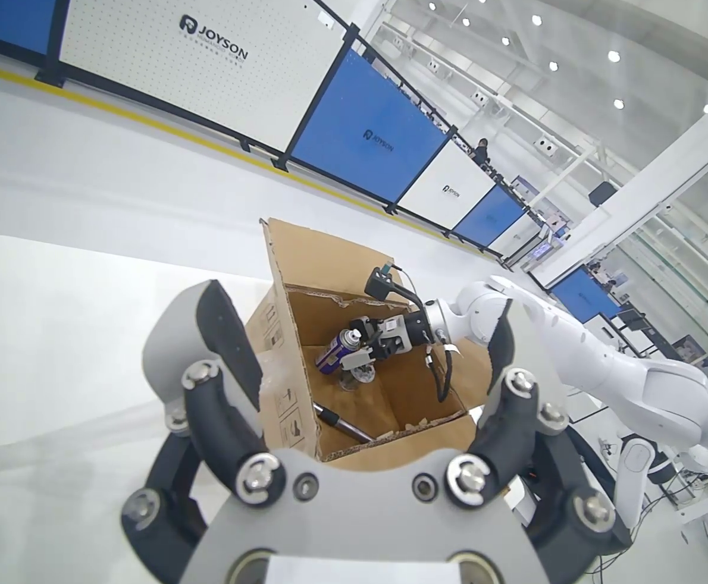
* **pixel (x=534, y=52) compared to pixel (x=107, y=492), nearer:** Pixel (x=107, y=492)
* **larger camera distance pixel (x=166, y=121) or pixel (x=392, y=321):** Pixel (x=166, y=121)
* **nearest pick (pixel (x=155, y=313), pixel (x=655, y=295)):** Pixel (x=155, y=313)
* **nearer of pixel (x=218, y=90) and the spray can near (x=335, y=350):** The spray can near (x=335, y=350)
